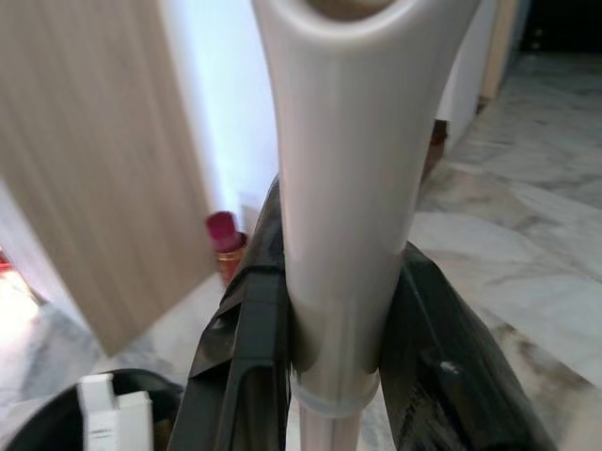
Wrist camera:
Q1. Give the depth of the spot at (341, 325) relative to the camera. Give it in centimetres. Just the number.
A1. 7.1

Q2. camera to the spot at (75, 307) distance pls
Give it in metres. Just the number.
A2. 0.895

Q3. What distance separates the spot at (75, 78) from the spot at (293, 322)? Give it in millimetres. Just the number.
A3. 921

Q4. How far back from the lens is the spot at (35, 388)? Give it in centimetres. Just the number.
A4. 95.7

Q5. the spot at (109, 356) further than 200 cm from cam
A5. no

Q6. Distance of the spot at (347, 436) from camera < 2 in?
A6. no

